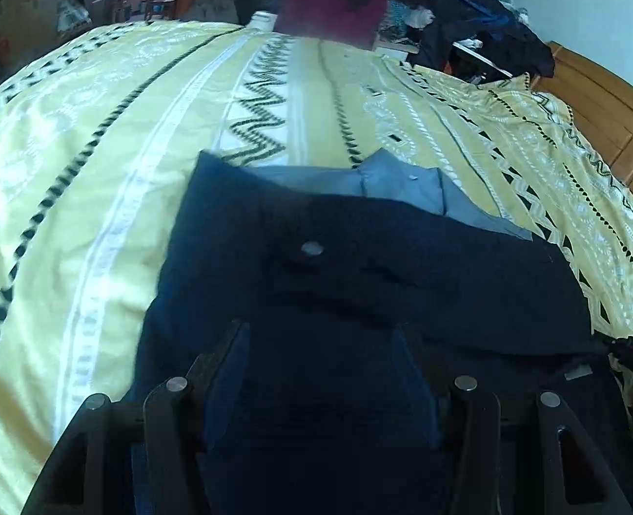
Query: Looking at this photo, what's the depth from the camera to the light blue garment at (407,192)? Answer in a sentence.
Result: In camera coordinates, the light blue garment at (407,192) has a depth of 350 millimeters.
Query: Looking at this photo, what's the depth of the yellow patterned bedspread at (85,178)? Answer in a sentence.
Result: In camera coordinates, the yellow patterned bedspread at (85,178) has a depth of 233 millimeters.
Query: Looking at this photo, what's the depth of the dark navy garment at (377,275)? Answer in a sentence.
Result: In camera coordinates, the dark navy garment at (377,275) has a depth of 245 millimeters.
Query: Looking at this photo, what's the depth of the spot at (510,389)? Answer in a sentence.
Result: In camera coordinates, the spot at (510,389) has a depth of 200 millimeters.
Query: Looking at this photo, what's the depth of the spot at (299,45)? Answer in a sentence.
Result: In camera coordinates, the spot at (299,45) has a depth of 779 millimeters.
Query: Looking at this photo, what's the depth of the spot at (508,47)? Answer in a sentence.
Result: In camera coordinates, the spot at (508,47) has a depth of 992 millimeters.
